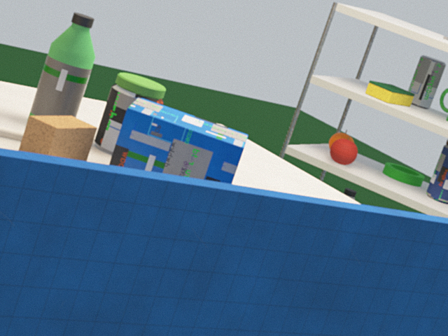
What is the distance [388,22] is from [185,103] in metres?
3.82

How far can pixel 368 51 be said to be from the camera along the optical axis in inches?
129.89

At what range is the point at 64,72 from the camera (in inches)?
69.29

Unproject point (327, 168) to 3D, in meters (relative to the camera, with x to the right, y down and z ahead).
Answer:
(0.244, 0.001, 3.029)

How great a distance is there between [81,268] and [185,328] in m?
0.13

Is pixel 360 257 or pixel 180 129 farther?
pixel 180 129

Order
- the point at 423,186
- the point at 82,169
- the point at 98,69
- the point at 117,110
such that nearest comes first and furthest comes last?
1. the point at 82,169
2. the point at 117,110
3. the point at 423,186
4. the point at 98,69

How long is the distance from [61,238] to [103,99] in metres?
5.15

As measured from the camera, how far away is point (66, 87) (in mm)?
1766

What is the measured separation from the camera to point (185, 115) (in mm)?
1683

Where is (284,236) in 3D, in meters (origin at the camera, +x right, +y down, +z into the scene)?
(0.052, 0.060, 1.105)

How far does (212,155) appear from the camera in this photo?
160.0 cm

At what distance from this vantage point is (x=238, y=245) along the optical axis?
3.530 ft

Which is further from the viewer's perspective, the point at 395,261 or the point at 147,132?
the point at 147,132

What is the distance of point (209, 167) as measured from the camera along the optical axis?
5.261ft

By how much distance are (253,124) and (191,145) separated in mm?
5220

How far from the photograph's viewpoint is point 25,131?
5.222ft
